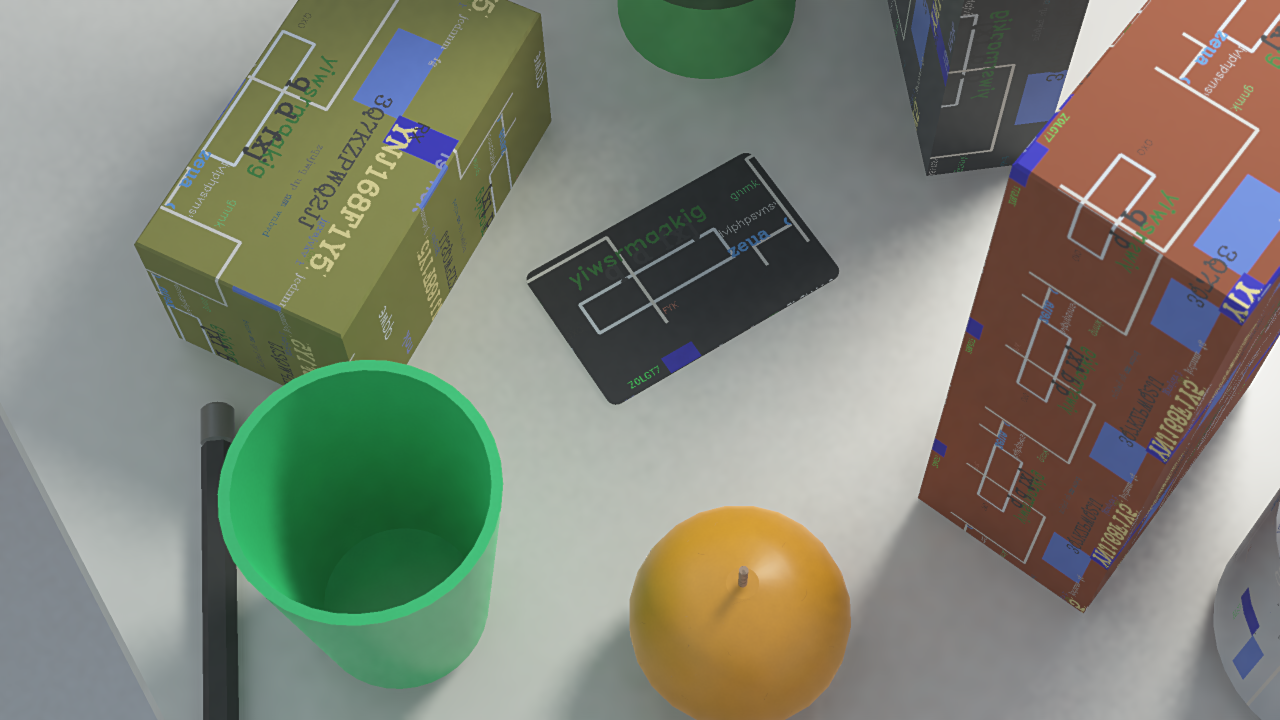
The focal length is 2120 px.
Next, the distance between the card at column 681, row 277 and the cup at column 369, row 516. Use millimeters.
Answer:
Looks like 127 millimeters.
Camera distance of the box at column 1119, row 296 (millimeters)?
Answer:
471 millimeters, roughly.
What is the longest measurement of the card at column 681, row 277 (millimeters)?
Answer:
It measures roughly 86 millimeters.
